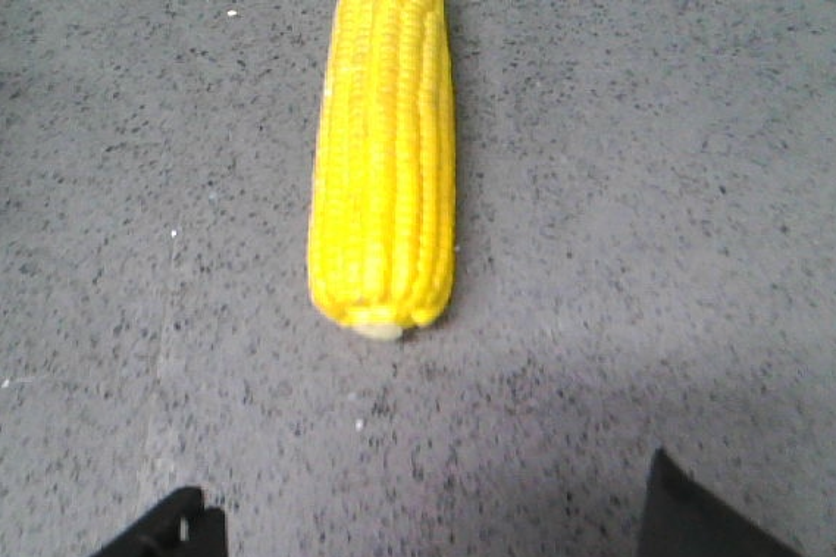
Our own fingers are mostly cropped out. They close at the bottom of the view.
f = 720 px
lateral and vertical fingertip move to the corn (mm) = left: 14, up: 42
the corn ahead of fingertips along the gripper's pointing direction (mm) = 155
